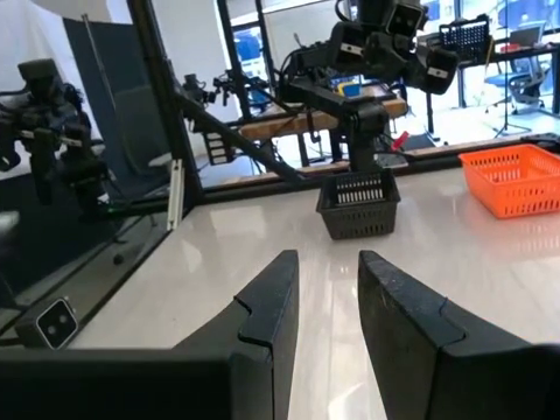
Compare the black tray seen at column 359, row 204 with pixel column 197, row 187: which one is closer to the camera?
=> the black tray seen at column 359, row 204
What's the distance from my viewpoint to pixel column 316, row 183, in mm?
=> 838 millimetres
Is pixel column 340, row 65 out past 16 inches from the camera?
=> yes
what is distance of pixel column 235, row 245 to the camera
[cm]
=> 66.0 centimetres
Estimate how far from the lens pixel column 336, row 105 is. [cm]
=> 74.0 centimetres
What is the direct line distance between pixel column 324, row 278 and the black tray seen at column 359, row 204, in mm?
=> 116 millimetres
